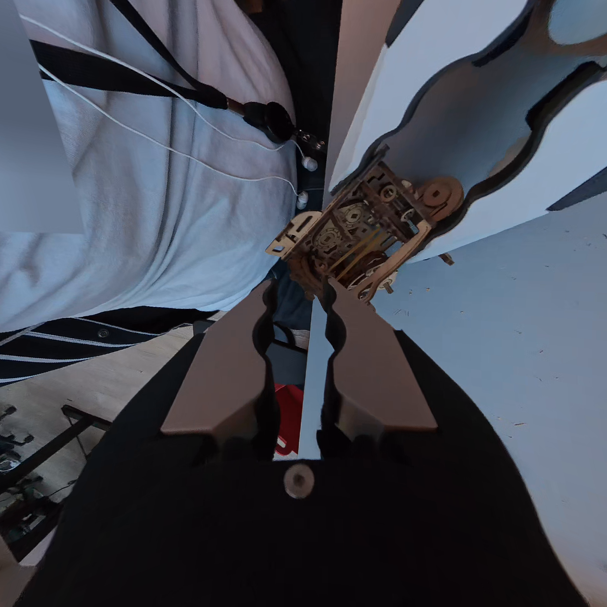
(1) I'd like the distance from the camera to the surface at [277, 68]. Roughly is fine.
Solution: The camera is 24 centimeters from the surface at [277, 68].
(2) From this vantage point, how far off is the surface at [518, 190]? Roughly is fine.
Solution: Roughly 10 centimeters from the viewpoint.
(3) Work out how far the surface at [486, 112] is from the surface at [277, 68]. Roughly is fine.
Solution: About 19 centimeters apart.
(4) Tell me the distance from the viewpoint to the surface at [132, 356]. Roughly is fine.
Solution: 158 centimeters or so.
(5) Is the camera more than 50 centimeters away from the surface at [135, 211]? Return a boolean.
Solution: false
(6) Would the surface at [447, 12] be farther from the viewpoint than the surface at [486, 112]? Return a boolean.
Solution: false
